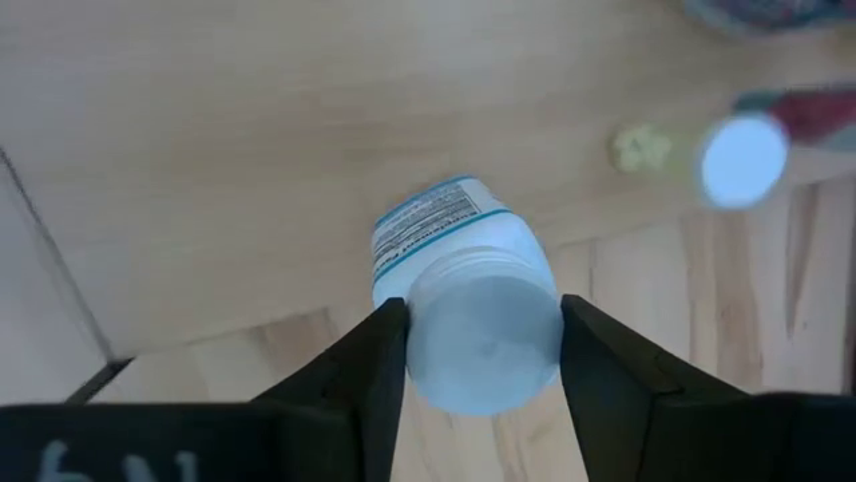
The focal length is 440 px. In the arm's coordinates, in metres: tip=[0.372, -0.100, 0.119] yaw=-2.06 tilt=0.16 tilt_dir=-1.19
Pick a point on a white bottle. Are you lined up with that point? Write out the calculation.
White bottle: at (442, 276)
Spot straight below the gripper: (478, 315)
Offset right in the picture ≈ -0.010 m
Offset up in the picture ≈ 0.013 m
Picture right, in the arm's axes = (cos(yaw), sin(yaw)) = (cos(-2.06), sin(-2.06)) = (-0.470, -0.883)
Picture up, in the arm's axes = (-sin(yaw), cos(yaw)) = (0.883, -0.470)
Move = offset right × picture right + offset up × picture up = -0.010 × (-0.470, -0.883) + 0.013 × (0.883, -0.470) = (0.016, 0.003) m
Target = tip + move = (0.372, -0.100) + (0.016, 0.003) = (0.388, -0.097) m
Length of the move = √(0.016² + 0.003²) = 0.016 m
Lined up (within 0.02 m)? 0.016 < 0.02, so yes
